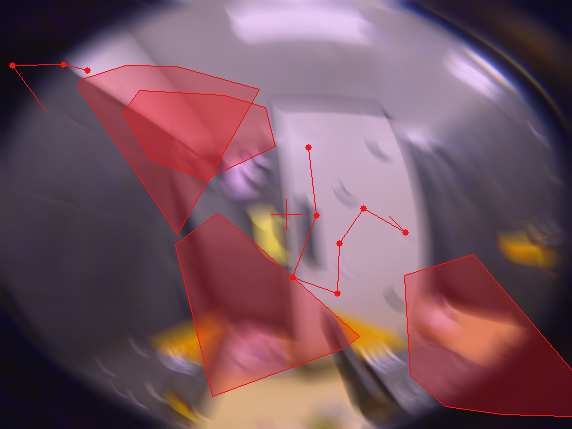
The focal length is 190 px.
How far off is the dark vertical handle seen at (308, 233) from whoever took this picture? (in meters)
0.414 meters
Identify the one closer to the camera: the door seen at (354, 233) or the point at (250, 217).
the door seen at (354, 233)
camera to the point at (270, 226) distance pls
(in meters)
1.095 meters
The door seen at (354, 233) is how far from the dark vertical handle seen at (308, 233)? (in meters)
0.108 meters
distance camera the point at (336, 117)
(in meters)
0.483 meters
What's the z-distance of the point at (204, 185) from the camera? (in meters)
1.185 meters
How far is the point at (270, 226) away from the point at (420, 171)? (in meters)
1.252 meters
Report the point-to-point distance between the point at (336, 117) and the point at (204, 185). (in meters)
1.000 meters
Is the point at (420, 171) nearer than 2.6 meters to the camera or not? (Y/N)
Y
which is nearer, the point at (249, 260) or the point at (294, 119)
the point at (294, 119)
